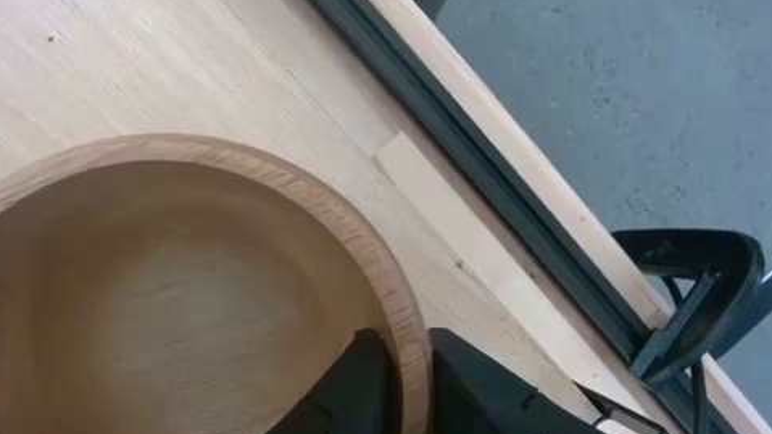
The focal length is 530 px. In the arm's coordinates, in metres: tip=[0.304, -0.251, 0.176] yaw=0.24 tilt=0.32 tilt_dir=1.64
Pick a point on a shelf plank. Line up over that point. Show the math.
Shelf plank: at (21, 78)
Spot straight below the gripper: (397, 348)
Offset right in the image ≈ -0.097 m
Offset up in the image ≈ 0.066 m
Image right, in the arm's axes = (cos(yaw), sin(yaw)) = (cos(0.24), sin(0.24)) = (0.971, 0.238)
Image up, in the arm's axes = (-sin(yaw), cos(yaw)) = (-0.238, 0.971)
Move = offset right × image right + offset up × image up = -0.097 × (0.971, 0.238) + 0.066 × (-0.238, 0.971) = (-0.110, 0.041) m
New position = tip + move = (0.304, -0.251) + (-0.110, 0.041) = (0.194, -0.210) m
Length of the move = √((-0.110)² + 0.041²) = 0.117 m
Lined up before the move (within 0.02 m)? 0.117 ≥ 0.02, so no
